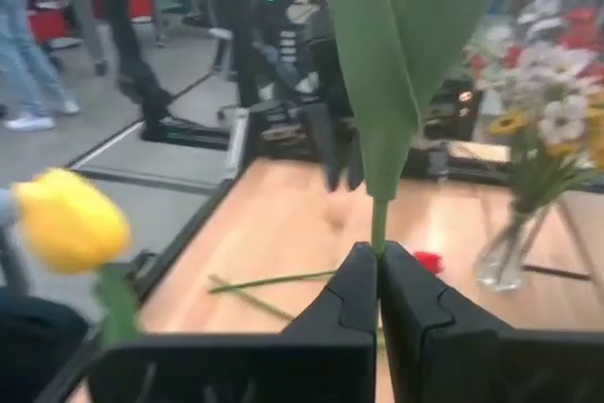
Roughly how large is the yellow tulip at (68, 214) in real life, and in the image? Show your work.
Actual size ≈ 4.5 cm
Edges: (47, 171), (96, 269)
Size in the image = √((96 − 47)² + (269 − 171)²) = 110 px
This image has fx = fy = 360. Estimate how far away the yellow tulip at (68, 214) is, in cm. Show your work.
Distance = focal length × actual size ÷ size in the image = 360 × 4.5 ÷ 110 = 14.7 cm
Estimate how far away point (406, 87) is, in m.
0.09
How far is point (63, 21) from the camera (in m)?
3.21
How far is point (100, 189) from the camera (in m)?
2.02
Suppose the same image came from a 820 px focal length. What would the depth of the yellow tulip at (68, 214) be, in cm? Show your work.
Distance = focal length × actual size ÷ size in the image = 820 × 4.5 ÷ 110 = 33.5 cm
